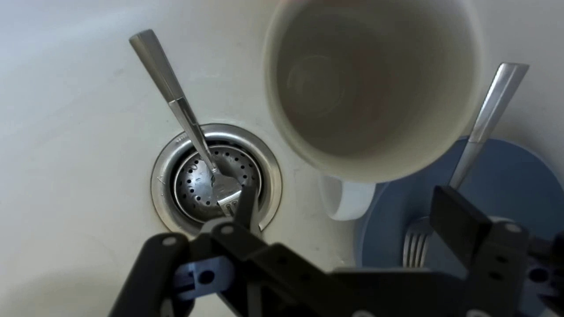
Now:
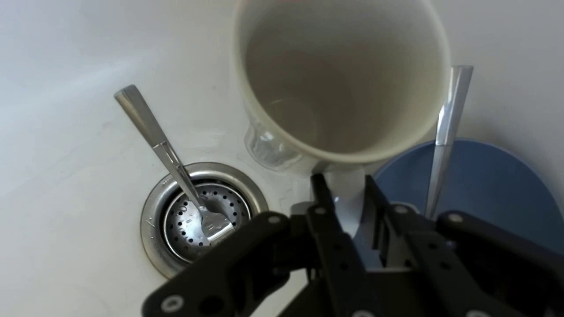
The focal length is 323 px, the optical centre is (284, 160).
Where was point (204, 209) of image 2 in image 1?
[217, 172]
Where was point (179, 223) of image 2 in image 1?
[189, 180]
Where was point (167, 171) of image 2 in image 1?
[182, 129]
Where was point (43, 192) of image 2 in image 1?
[50, 137]
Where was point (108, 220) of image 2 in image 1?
[117, 173]
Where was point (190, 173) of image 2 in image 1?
[205, 133]
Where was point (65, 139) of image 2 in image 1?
[73, 82]
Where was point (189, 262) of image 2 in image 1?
[195, 220]
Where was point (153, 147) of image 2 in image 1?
[169, 102]
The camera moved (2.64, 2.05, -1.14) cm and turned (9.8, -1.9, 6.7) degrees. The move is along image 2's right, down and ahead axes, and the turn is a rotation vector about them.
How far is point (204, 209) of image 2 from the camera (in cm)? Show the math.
Match in image 1: (217, 172)
Lens distortion: small
Corrected for the turn = (217, 172) rotated by (-9.8, 1.9, -6.7) degrees = (232, 235)
Parallax in x = 232 - 204 = 28 px
Pixels from centre = 232 - 284 = -52 px
Depth = (focal length * move right - pixels from centre * move ahead) / parallax = (323 * 2.64 - (-52) * (-1.14)) / 28 = (852.72 - 59.28) / 28 = 793.44 / 28 = 28.3 cm
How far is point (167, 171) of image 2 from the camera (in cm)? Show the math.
Match in image 1: (182, 129)
Lens distortion: small
Corrected for the turn = (182, 129) rotated by (-9.8, 1.9, -6.7) degrees = (194, 196)
Parallax in x = 194 - 167 = 27 px
Pixels from centre = 194 - 284 = -90 px
Depth = (focal length * move right - pixels from centre * move ahead) / parallax = (323 * 2.64 - (-90) * (-1.14)) / 27 = (852.72 - 102.6) / 27 = 750.12 / 27 = 27.8 cm
